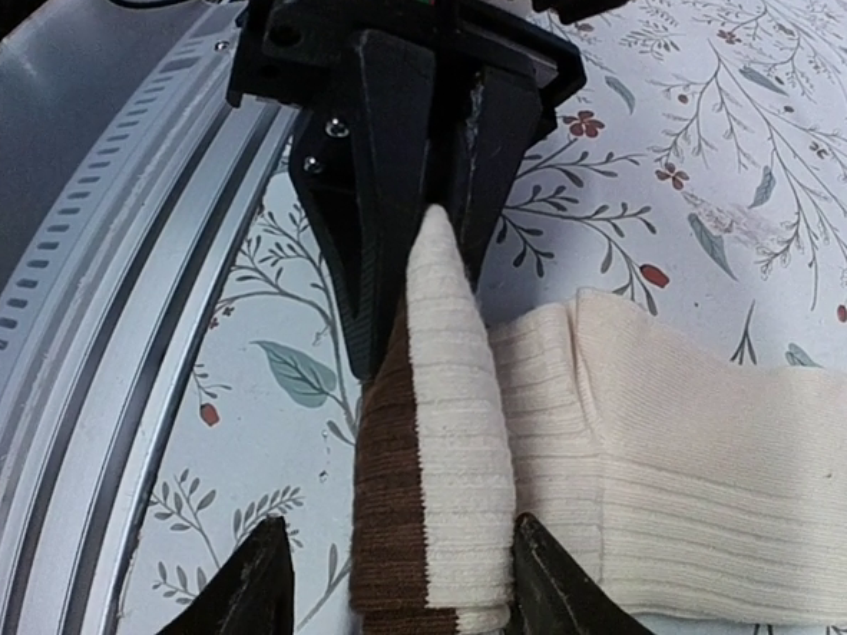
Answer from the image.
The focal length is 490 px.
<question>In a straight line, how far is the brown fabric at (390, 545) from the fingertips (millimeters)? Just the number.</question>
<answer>21</answer>
